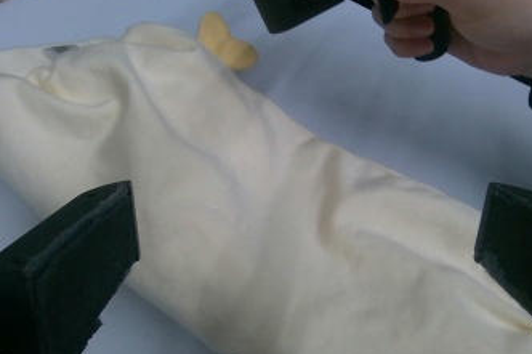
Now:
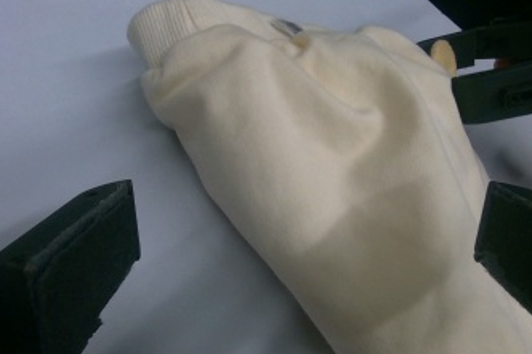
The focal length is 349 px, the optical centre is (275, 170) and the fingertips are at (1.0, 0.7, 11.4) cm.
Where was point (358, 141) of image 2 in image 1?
[99, 127]
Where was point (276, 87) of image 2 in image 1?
[21, 109]
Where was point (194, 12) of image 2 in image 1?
out of view
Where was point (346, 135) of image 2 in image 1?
[87, 125]
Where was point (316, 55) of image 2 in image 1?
[59, 73]
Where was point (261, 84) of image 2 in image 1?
[9, 110]
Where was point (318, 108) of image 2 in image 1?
[56, 114]
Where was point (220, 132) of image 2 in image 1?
out of view
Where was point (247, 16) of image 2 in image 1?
[16, 56]
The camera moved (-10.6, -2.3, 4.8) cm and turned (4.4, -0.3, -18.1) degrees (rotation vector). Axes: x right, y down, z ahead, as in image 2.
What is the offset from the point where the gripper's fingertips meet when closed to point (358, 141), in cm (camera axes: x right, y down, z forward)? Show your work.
Same point in image 1: (99, 127)
Lens distortion: small
Without the rotation = (99, 127) rotated by (-4.4, 0.3, 18.1) degrees = (121, 102)
Disparity in x = 121 - 358 = -237 px
Pixels from centre = 121 - 275 = -154 px
Depth = (focal length * move right - pixels from centre * move ahead) / disparity = (349 * (-10.6) - (-154) * 4.8) / (-237) = (-3699.4 - (-739.2)) / (-237) = -2960.2 / (-237) = 12.5 cm
Right of the camera = (x - centre x) * depth / focal length = (358 - 275) * 12.5 / 349 = 3.0 cm
Down from the camera = (y - centre y) * depth / focal length = (141 - 170) * 12.5 / 349 = -1.0 cm
Offset = (right, down, depth) - fingertips = (3.0, -1.0, 12.5) - (1.0, 0.7, 11.4) = (2.0, -1.7, 1.1) cm
Between the fingers? no
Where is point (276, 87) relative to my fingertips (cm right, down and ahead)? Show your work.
Same point in image 1: (21, 109)
Lens distortion: small
Without the rotation = (21, 109) rotated by (-4.4, 0.3, 18.1) degrees = (55, 62)
Disparity in x = 55 - 276 = -221 px
Pixels from centre = 55 - 275 = -220 px
Depth = (focal length * move right - pixels from centre * move ahead) / disparity = (349 * (-10.6) - (-220) * 4.8) / (-221) = (-3699.4 - (-1056)) / (-221) = -2643.4 / (-221) = 12.0 cm
Right of the camera = (x - centre x) * depth / focal length = (276 - 275) * 12.0 / 349 = 0.0 cm
Down from the camera = (y - centre y) * depth / focal length = (87 - 170) * 12.0 / 349 = -2.9 cm
Offset = (right, down, depth) - fingertips = (0.0, -2.9, 12.0) - (1.0, 0.7, 11.4) = (-1.0, -3.6, 0.6) cm
Between the fingers? no
